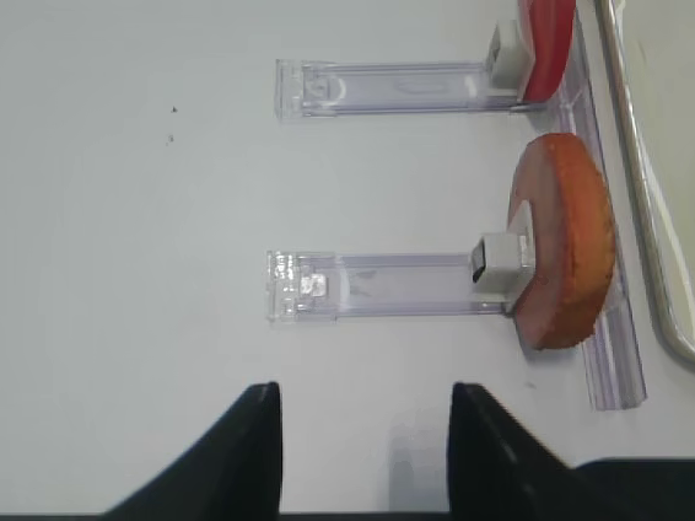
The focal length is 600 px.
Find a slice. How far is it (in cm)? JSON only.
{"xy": [558, 175], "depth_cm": 24.0}
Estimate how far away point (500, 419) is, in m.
0.099
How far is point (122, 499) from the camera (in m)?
0.284
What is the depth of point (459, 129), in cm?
35.6
